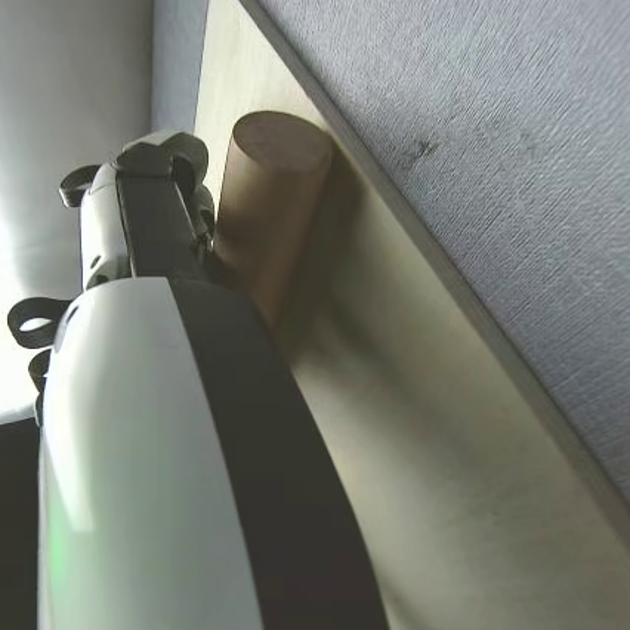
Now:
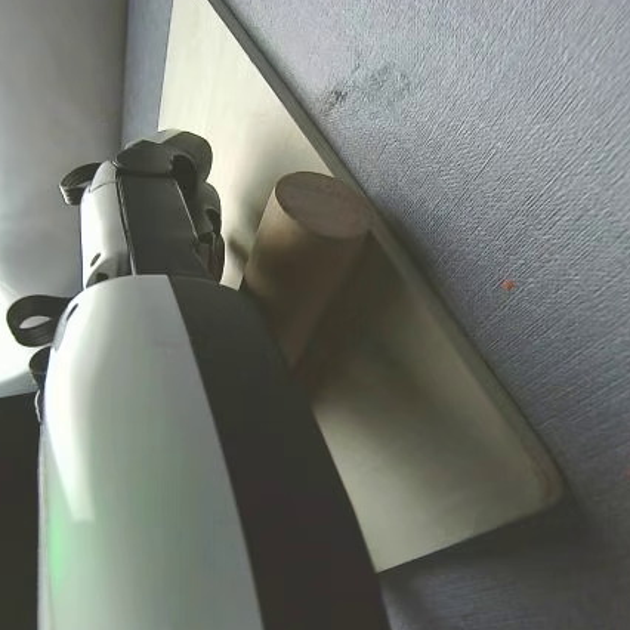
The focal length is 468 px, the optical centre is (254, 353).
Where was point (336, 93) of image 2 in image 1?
[427, 144]
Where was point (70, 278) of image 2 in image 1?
hidden
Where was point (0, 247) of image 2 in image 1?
[29, 271]
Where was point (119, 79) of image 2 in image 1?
[145, 92]
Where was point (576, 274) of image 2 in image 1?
out of view
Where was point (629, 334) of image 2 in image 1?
out of view
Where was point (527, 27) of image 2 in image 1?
out of view
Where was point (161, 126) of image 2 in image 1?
hidden
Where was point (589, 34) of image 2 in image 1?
out of view
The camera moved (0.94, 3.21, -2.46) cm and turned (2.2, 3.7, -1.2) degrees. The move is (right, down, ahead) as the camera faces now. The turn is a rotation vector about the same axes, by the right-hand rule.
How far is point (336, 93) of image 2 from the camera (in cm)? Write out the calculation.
Match in image 1: (427, 144)
Lens distortion: small
Without the rotation = (427, 144) rotated by (-2.2, -3.7, 1.2) degrees = (395, 173)
Shift in y = 173 - 93 = 80 px
Pixels from centre = 173 - 353 = -180 px
Depth = (focal length * move down - pixels from centre * move ahead) / shift = (468 * 3.21 - (-180) * (-2.46)) / 80 = (1502.28 - 442.8) / 80 = 1059.48 / 80 = 13.2 cm
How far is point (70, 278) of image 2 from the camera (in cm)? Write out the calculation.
Match in image 1: hidden, so can't triangulate
Estimated depth: about 41.6 cm
